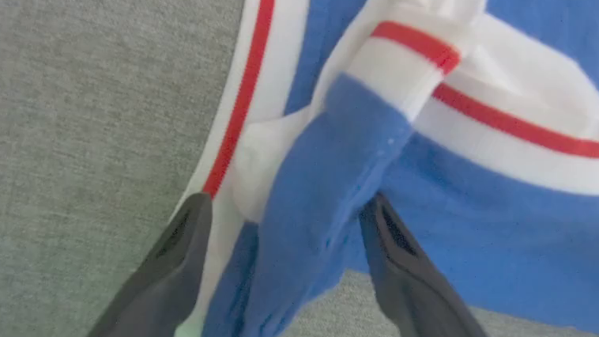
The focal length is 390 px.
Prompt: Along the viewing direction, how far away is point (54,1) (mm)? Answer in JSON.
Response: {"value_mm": 97}

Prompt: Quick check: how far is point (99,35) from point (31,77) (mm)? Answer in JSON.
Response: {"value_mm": 21}

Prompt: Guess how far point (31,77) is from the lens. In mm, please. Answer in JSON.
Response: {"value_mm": 97}

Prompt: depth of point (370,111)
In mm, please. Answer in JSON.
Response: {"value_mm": 91}

